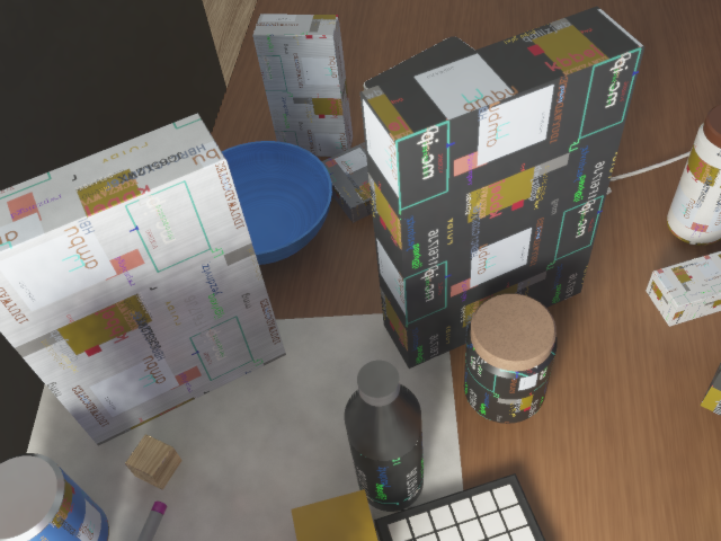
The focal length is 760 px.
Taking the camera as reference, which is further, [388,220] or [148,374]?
[148,374]

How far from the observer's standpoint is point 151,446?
688mm

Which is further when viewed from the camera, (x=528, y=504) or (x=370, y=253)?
(x=370, y=253)

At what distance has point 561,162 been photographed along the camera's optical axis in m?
0.60

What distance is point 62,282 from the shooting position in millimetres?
559

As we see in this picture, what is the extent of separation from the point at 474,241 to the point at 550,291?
6.30 inches

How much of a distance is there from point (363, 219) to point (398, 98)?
349 millimetres

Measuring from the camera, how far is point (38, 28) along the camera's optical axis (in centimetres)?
109.6

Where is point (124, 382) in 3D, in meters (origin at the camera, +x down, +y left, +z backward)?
(0.100, 0.210, -0.677)

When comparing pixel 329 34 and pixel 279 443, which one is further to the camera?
pixel 329 34

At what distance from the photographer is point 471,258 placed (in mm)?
651

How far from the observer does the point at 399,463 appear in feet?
1.93

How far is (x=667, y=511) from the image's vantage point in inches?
25.54

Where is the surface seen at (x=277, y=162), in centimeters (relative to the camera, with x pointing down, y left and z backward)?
(-12.6, 9.7, -89.1)

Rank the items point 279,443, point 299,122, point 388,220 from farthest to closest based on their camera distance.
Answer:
point 299,122 → point 279,443 → point 388,220

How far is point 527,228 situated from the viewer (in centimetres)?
65.4

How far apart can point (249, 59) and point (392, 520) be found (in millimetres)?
686

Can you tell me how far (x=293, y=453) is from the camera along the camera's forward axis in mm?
707

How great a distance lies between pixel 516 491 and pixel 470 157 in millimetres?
296

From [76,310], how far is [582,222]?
438 millimetres

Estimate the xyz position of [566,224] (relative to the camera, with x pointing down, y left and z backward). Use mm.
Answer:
(-41, -183, -677)

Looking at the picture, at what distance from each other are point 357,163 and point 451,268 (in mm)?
284

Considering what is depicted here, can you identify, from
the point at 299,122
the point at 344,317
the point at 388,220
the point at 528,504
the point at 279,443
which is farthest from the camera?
the point at 299,122
